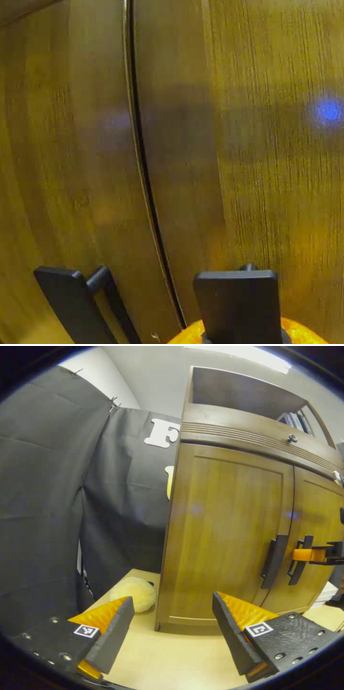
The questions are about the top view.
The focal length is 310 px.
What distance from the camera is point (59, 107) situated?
0.152 metres

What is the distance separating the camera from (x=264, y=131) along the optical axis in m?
0.119

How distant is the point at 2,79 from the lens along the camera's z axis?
164 mm

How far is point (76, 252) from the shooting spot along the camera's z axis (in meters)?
0.175

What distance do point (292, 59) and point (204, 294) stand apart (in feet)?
0.360

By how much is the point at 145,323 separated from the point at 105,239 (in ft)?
0.229

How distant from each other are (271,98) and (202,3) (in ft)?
0.189

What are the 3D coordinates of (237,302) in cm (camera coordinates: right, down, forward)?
(2.2, 5.5, 10.2)

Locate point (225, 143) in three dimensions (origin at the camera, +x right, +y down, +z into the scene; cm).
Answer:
(2.2, -1.4, 12.6)

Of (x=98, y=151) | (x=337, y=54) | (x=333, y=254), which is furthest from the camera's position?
(x=98, y=151)

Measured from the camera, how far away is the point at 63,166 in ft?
0.526

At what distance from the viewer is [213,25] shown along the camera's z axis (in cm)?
11.5

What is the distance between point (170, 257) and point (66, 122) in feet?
0.312

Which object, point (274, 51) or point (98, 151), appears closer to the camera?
point (274, 51)

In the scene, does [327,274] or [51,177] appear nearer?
[327,274]

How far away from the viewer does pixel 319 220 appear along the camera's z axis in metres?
0.119

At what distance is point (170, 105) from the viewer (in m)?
0.131

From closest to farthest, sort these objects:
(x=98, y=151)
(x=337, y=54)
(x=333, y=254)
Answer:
1. (x=337, y=54)
2. (x=333, y=254)
3. (x=98, y=151)

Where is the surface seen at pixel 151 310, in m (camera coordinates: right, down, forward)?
(-0.017, 0.094, 0.168)

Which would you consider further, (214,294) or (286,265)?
(286,265)

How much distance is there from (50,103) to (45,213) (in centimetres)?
7.3

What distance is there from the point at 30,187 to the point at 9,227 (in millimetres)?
51

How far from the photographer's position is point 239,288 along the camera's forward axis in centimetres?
10.1
